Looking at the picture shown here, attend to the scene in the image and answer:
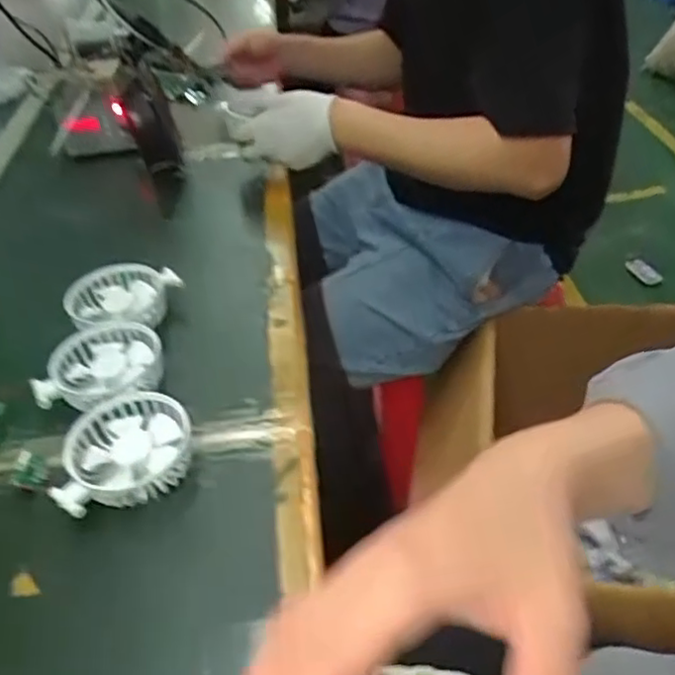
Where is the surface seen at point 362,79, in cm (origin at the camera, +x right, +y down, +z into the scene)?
(4.5, -45.7, 117.5)

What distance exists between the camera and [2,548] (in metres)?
0.452

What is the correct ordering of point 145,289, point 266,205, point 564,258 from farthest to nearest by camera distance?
1. point 564,258
2. point 266,205
3. point 145,289

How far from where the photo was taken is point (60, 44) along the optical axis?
0.946 meters

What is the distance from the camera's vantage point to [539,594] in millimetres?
235

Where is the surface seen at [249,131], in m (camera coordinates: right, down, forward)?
(-0.111, -0.260, 0.836)

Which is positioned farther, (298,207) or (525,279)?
(298,207)

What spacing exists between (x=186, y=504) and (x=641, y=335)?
66.1 cm

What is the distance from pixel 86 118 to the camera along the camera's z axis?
34.75 inches

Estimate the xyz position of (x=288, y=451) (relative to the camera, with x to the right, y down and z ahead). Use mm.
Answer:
(-37, 86, 499)

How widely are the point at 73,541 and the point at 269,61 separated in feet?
2.456

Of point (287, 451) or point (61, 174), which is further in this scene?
point (61, 174)

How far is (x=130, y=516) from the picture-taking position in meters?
0.468

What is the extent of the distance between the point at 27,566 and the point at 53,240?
395mm

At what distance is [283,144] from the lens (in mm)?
877

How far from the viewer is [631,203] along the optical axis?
6.279ft

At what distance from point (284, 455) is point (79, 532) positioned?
5.96 inches

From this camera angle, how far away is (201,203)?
0.778m

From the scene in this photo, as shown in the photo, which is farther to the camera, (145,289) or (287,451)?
(145,289)

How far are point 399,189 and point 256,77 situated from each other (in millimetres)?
334

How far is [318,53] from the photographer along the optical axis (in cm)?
100.7

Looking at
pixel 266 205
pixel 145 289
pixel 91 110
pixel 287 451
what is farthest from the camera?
pixel 91 110

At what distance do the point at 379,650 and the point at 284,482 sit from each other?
26.7 cm
